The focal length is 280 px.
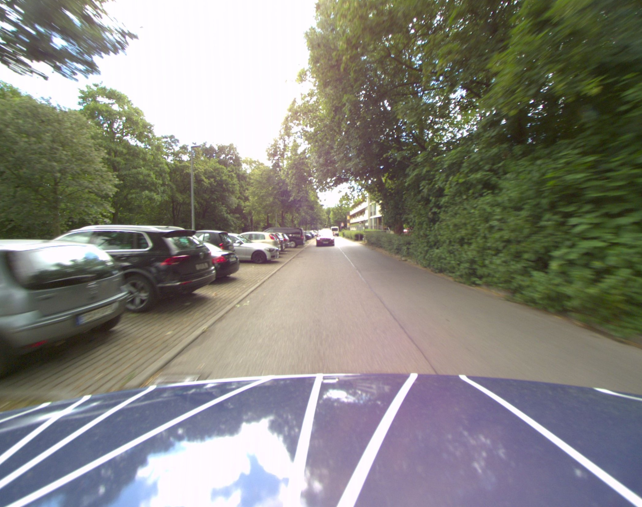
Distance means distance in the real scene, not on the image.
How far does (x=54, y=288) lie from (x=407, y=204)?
984 cm

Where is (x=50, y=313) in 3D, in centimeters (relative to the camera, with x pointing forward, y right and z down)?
(313, -301, 66)

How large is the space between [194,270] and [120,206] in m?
28.2

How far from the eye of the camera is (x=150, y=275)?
5.11 meters

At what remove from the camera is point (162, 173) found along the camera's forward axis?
87.1 ft

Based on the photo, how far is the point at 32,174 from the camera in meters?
12.0

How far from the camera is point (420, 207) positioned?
9.29 metres

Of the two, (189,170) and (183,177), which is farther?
(183,177)

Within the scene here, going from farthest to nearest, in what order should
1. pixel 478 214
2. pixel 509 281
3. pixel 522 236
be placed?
pixel 478 214 → pixel 509 281 → pixel 522 236

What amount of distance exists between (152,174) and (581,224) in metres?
29.2

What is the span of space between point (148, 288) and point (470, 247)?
6796mm

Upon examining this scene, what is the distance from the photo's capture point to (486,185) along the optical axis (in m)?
5.95

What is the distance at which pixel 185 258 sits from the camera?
18.4 ft

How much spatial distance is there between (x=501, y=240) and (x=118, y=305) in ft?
21.4

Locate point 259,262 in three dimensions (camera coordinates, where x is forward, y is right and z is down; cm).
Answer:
(1315, -290, 38)

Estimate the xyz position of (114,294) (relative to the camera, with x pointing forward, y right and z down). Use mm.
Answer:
(4110, -3023, 588)

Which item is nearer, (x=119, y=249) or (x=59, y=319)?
(x=59, y=319)

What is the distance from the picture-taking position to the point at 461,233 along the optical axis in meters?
6.63

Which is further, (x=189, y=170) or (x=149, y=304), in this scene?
(x=189, y=170)

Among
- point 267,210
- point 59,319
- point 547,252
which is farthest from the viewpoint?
point 267,210

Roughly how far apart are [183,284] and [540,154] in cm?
775

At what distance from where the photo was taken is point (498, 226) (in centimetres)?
536

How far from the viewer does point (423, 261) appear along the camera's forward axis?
9.83 m
